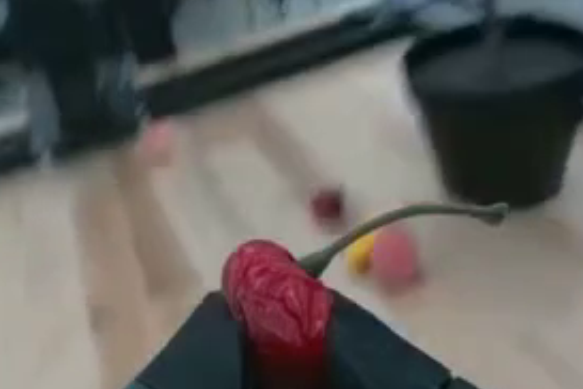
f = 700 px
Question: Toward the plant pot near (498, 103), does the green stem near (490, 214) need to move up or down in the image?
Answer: Up.

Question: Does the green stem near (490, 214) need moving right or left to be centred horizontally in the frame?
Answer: Left.

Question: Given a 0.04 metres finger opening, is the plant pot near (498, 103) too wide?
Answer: Yes.

